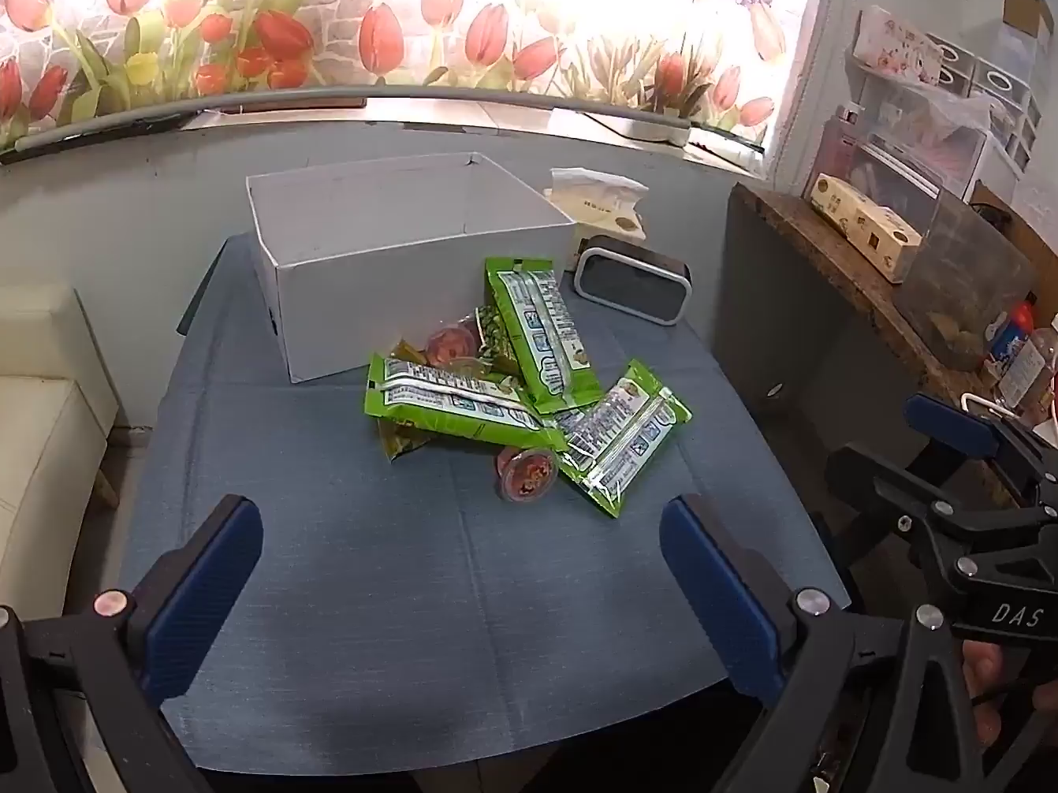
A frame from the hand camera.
**Question:** For this image, determine the depth of the green packet seen at (558,376). (in centimetres)
**Answer:** 40.7 cm.

**Question:** Determine the length of the green packet seen at (558,376). (in centimetres)
**Answer:** 14.9 cm.

**Question:** How far does the camera sit from the white box seen at (370,255) (centimetres)?
**Answer:** 36.5 cm.

